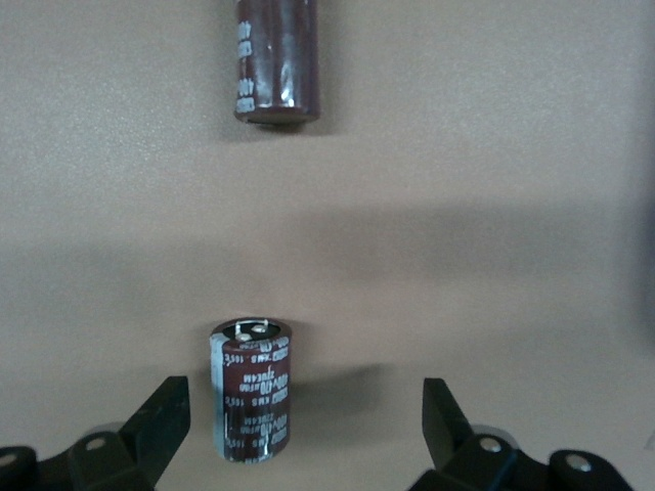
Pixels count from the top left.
Looking through the camera, pixel (546, 352) is about 171 mm away.
Looking through the camera, pixel (110, 398) is about 165 mm away.
Looking through the camera, pixel (121, 466) is about 91 mm away.
Looking through the camera, pixel (61, 79) is about 144 mm away.
Looking through the camera, pixel (347, 129) is about 152 mm away.
Looking through the camera, pixel (192, 188) is about 153 mm away.
The camera sees pixel (286, 328) at a depth of 152 mm.
Pixel (192, 188) lies at a distance from pixel (110, 398) of about 95 mm.
